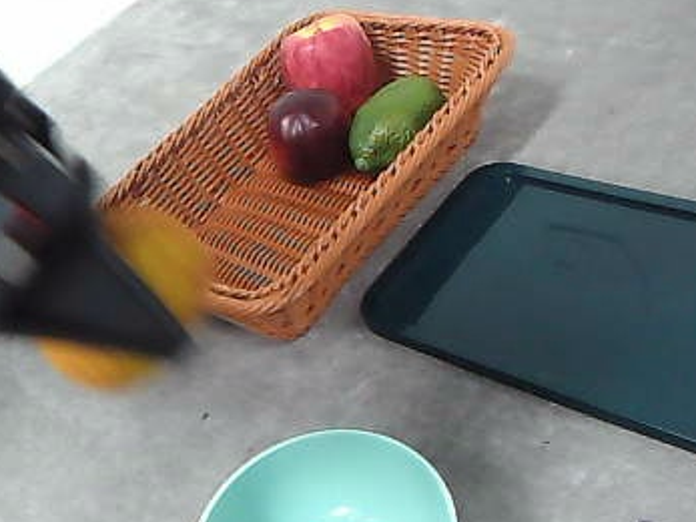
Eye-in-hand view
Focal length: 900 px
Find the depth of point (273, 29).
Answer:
Looks like 86.2 cm.
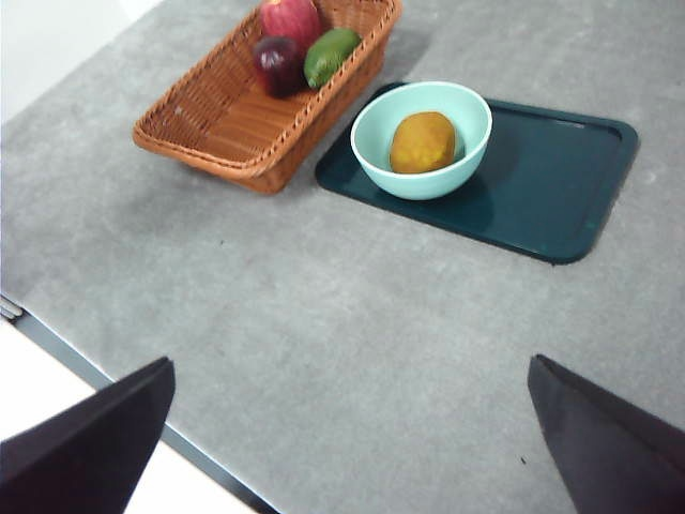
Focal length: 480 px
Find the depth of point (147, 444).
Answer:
Looks like 10.9 cm.
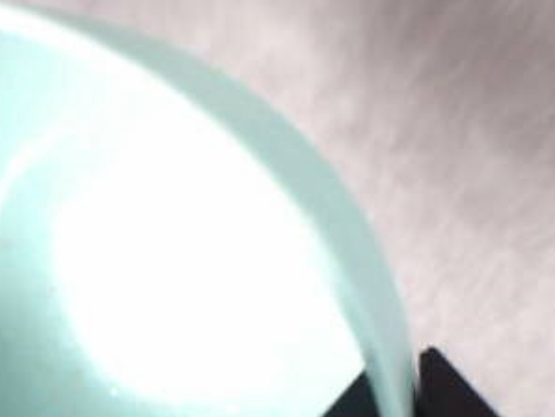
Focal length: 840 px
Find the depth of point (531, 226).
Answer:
Looks like 24.6 cm.
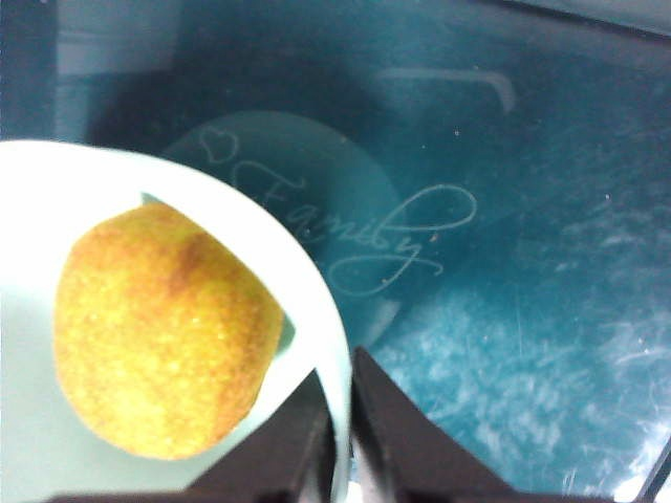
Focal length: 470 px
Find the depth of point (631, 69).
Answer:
Looks like 11.1 cm.
